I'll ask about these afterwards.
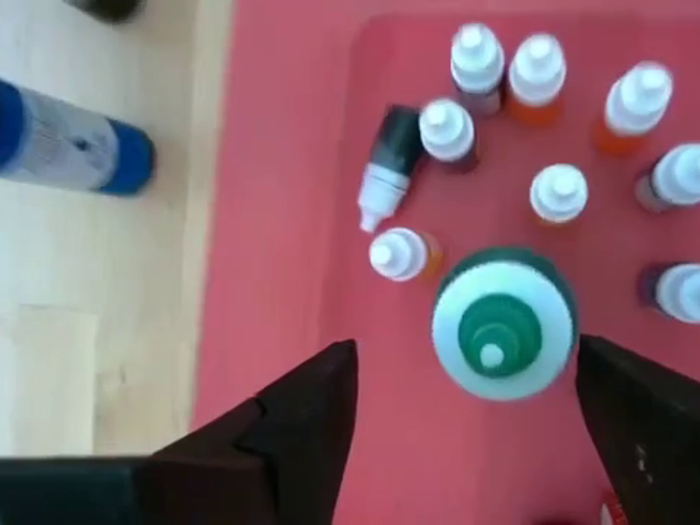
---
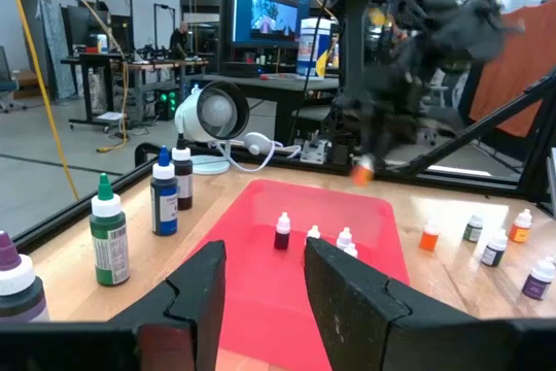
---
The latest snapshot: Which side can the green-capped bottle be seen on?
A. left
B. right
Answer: A. left
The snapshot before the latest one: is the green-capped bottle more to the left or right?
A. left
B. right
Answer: B. right
